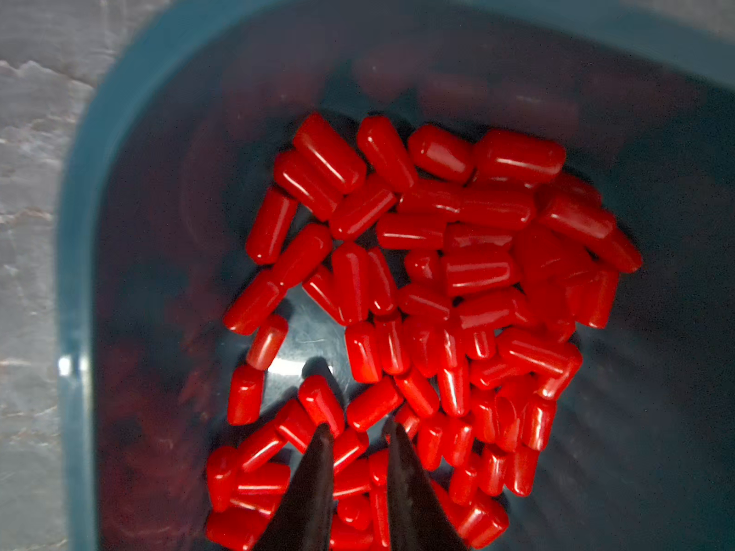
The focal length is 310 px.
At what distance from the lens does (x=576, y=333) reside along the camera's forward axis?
0.132m

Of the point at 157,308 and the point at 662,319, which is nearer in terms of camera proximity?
the point at 157,308

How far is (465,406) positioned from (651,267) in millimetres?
80

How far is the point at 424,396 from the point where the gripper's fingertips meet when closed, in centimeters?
3.8

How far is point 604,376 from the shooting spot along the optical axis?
0.124m

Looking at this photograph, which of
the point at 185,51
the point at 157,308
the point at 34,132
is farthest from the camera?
the point at 34,132

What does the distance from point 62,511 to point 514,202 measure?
0.748ft

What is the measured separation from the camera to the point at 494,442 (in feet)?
0.449

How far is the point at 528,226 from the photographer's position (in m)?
0.105

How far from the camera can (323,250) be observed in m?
0.103

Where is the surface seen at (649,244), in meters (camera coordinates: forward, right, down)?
(0.109, 0.096, -0.010)

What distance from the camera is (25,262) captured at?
105 mm

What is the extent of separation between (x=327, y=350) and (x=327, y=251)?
41 mm

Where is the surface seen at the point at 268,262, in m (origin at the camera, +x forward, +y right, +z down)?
(0.103, -0.033, -0.004)

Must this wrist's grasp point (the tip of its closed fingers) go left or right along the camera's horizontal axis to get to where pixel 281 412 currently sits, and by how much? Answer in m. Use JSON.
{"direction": "left", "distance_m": 0.033}

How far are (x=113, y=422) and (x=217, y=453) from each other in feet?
0.238

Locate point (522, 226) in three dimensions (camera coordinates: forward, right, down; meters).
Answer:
(0.103, 0.051, -0.015)

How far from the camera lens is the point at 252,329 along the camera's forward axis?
107 mm

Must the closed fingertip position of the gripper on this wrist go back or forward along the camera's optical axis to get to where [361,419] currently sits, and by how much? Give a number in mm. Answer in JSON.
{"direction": "forward", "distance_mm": 30}

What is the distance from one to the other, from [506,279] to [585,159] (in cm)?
4.2

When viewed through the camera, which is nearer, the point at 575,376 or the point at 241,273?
the point at 241,273

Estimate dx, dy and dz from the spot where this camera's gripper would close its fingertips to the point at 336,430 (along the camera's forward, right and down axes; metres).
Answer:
(0.031, -0.010, 0.010)

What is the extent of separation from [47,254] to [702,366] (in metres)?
0.217

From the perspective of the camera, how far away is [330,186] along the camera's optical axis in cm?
9.6

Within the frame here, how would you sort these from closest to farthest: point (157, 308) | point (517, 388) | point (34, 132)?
point (157, 308) → point (34, 132) → point (517, 388)

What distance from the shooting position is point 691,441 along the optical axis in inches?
3.85

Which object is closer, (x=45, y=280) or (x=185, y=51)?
(x=185, y=51)
